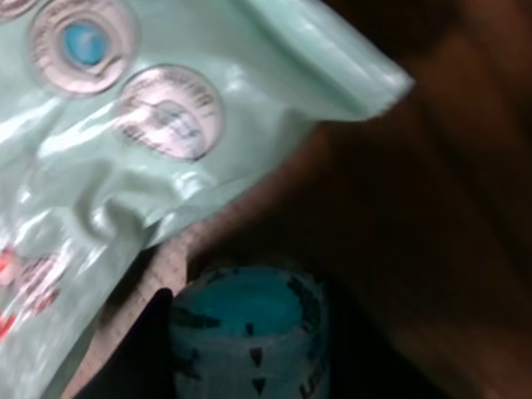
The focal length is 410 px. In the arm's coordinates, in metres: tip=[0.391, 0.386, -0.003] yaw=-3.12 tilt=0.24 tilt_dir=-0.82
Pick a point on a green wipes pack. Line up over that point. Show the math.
Green wipes pack: at (89, 80)
Where the gripper would land: (239, 319)
Error right in the picture ≈ -0.016 m
Error up in the picture ≈ 0.055 m
Picture right, in the arm's axes = (cos(yaw), sin(yaw)) = (cos(-3.12), sin(-3.12)) = (-1.000, -0.022)
Picture up, in the arm's axes = (-sin(yaw), cos(yaw)) = (0.022, -1.000)
Move = error right × picture right + error up × picture up = -0.016 × (-1.000, -0.022) + 0.055 × (0.022, -1.000) = (0.017, -0.055) m
New position = tip + move = (0.391, 0.386) + (0.017, -0.055) = (0.408, 0.331) m
Distance to move = √(0.017² + (-0.055)²) = 0.058 m
Lined up to begin with (within 0.02 m)? 0.058 ≥ 0.02, so no
